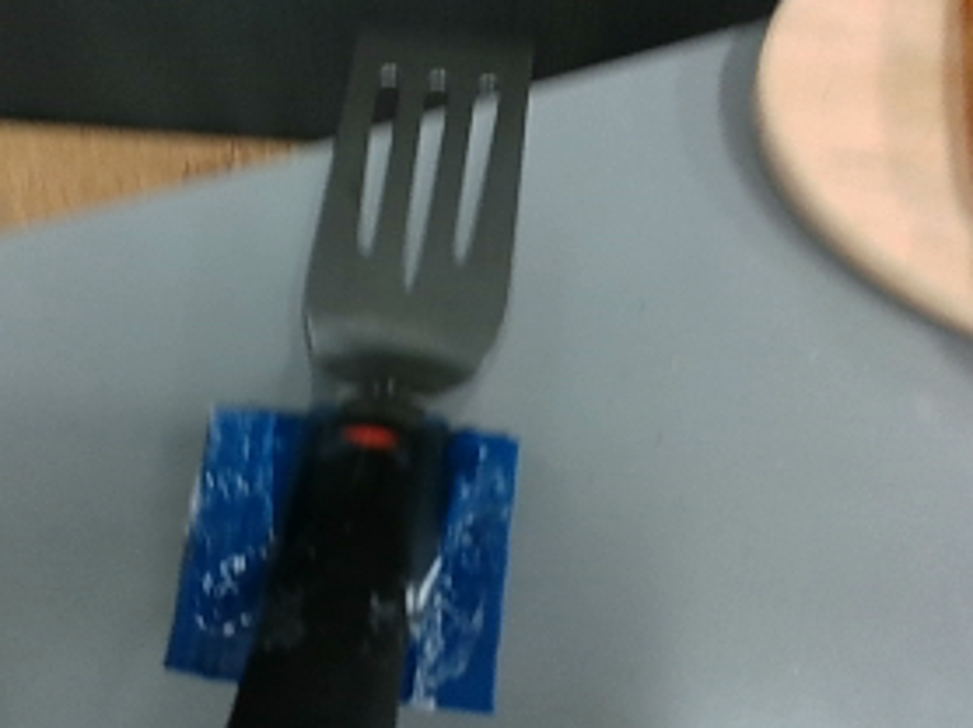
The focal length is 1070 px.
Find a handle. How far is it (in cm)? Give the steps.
Pixel: (327, 666)
Edges: (277, 560), (402, 591)
Size in the image = √((402 - 277)² + (591 - 560)²) = 129 px
Physical size ≈ 1.9 cm
Depth = focal length · physical size / size in the image = 1070 · 1.9 / 129 = 15.8 cm
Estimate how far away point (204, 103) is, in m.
0.507
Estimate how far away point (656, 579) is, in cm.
20.4
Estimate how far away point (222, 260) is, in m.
0.230
